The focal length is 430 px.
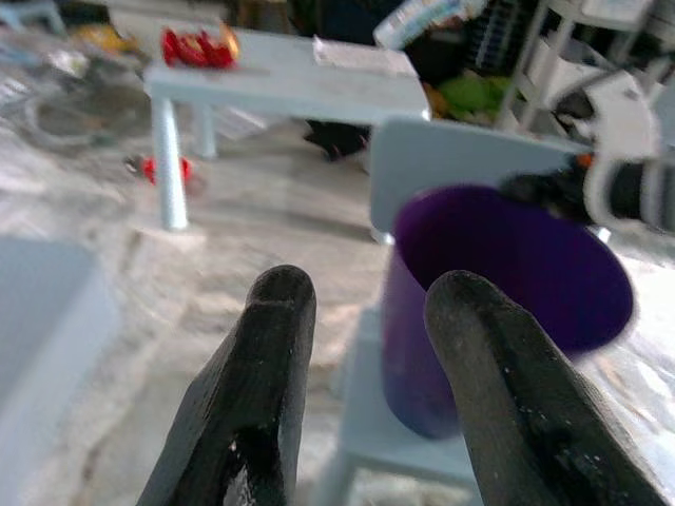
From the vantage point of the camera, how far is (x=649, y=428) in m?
1.06

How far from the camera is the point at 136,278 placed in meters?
1.12

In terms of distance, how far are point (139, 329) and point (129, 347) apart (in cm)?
5.0

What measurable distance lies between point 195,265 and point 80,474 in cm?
53.9

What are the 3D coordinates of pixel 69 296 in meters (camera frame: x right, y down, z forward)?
(-0.143, 0.024, 0.226)

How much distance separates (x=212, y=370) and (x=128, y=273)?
119.5cm

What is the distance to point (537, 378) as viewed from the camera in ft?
0.21

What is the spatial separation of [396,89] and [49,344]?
45.29 inches

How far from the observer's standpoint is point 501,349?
70 mm

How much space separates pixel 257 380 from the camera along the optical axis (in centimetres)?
6.1

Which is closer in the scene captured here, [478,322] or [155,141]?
[478,322]

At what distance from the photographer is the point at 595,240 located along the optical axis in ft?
1.78

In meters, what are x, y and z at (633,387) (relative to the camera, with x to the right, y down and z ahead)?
(0.780, 0.364, 1.140)

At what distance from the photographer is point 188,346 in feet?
3.31

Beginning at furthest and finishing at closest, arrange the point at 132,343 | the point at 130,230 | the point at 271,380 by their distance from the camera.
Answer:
the point at 130,230 > the point at 132,343 > the point at 271,380

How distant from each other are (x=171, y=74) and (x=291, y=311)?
3.808 ft

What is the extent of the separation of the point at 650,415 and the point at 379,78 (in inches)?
45.26

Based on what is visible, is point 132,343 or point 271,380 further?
point 132,343

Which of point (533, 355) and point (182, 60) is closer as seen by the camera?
point (533, 355)

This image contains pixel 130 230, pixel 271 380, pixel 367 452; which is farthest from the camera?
pixel 130 230

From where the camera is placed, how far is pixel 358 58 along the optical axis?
1.35 m

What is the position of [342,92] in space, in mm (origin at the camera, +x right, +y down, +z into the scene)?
(4, -420, 1132)

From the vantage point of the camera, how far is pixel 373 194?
69.2 centimetres
